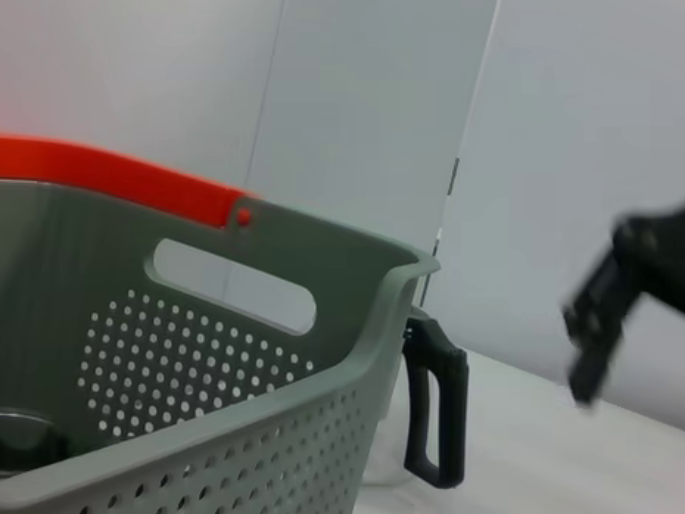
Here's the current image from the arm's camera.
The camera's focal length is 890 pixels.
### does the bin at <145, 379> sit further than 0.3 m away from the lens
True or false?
true

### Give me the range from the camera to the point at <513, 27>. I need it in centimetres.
98.7

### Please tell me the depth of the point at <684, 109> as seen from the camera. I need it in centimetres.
91.2

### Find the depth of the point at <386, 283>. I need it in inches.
14.1

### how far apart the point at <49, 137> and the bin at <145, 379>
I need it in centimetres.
15.3

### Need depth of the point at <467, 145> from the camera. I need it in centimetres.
102.0

